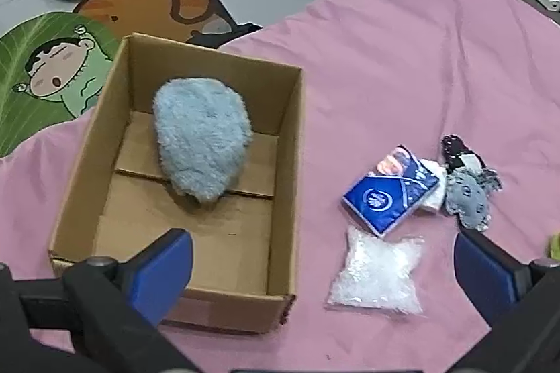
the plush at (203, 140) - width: 75 millimeters
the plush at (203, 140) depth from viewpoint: 371 millimeters
